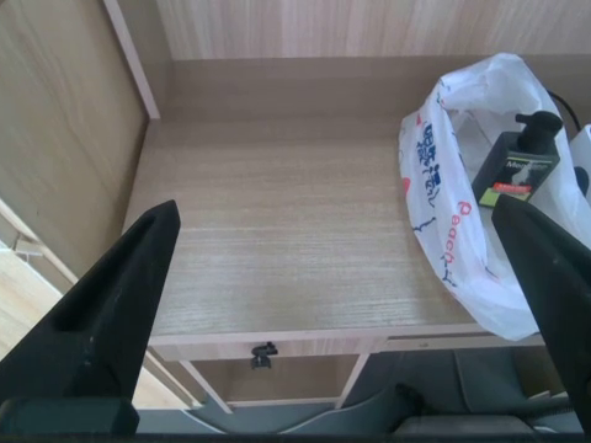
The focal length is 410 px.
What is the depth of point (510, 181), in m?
0.47
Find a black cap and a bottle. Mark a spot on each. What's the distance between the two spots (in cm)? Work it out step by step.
Black cap: at (544, 123), depth: about 41.4 cm
Bottle: at (522, 159), depth: about 44.2 cm
Offset across the image: about 3.3 cm
Depth offset = 44.2 - 41.4 = 2.8 cm
Total distance = sqrt(offset across the image^2 + depth offset^2) = sqrt(3.3^2 + 2.8^2) = 4.3 cm
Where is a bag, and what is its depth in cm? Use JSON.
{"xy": [491, 91], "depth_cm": 55.1}
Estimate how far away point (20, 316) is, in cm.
47.9
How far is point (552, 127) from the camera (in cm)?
41.4
